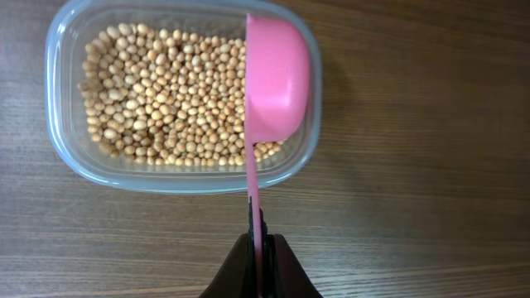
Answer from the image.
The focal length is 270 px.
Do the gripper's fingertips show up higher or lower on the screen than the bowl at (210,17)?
lower
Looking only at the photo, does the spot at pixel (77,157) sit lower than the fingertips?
no
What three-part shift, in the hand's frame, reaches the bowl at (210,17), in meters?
0.03 m to the left, 0.08 m up, 0.12 m forward
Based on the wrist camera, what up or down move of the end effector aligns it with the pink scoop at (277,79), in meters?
0.05 m up
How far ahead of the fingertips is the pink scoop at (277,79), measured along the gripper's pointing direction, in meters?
0.05 m
